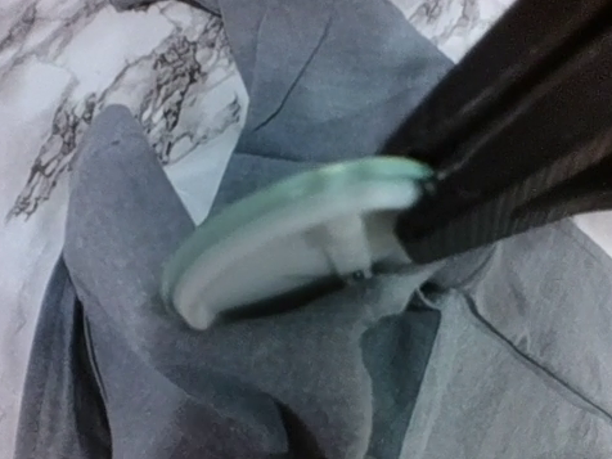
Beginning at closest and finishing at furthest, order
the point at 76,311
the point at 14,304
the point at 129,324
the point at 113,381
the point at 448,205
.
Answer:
the point at 448,205
the point at 129,324
the point at 113,381
the point at 76,311
the point at 14,304

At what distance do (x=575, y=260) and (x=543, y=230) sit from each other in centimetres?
3.3

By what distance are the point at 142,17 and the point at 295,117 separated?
0.10 m

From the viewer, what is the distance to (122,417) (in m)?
0.10

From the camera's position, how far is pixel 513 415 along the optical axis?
20.1 cm

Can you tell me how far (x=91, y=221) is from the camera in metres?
0.09

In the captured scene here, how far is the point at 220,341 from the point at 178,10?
0.664 feet

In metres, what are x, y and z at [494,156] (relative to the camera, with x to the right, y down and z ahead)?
(0.021, -0.008, 0.046)

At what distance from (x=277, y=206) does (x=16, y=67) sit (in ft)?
0.69

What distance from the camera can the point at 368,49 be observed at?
21.7cm

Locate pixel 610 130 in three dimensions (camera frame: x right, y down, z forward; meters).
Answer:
(0.032, -0.011, 0.038)

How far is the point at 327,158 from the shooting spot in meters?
0.21

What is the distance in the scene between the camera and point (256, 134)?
198 mm

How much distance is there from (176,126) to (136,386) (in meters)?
0.13

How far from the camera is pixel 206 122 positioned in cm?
19.8

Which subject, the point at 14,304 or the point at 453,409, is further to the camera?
the point at 453,409

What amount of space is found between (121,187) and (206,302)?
1.82 inches

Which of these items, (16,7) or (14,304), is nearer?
(14,304)

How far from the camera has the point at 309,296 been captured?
6.7 centimetres

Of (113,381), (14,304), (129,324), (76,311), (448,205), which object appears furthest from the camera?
(14,304)

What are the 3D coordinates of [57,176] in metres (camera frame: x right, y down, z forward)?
(-0.111, -0.024, 0.174)

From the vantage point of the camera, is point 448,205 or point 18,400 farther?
point 18,400

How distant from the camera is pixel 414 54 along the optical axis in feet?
0.72
